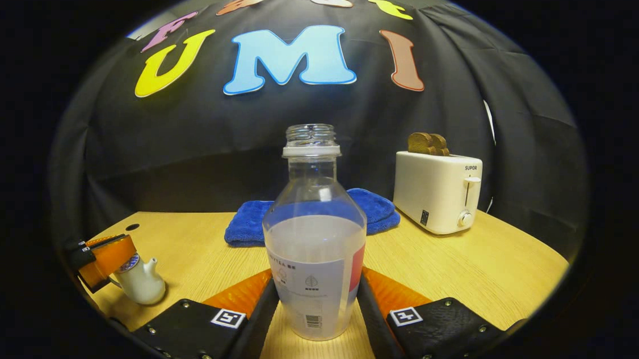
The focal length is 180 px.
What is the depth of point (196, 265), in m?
0.224
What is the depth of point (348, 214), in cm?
8.8
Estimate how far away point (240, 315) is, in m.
0.062
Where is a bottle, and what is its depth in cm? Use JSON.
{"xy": [315, 220], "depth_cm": 8.3}
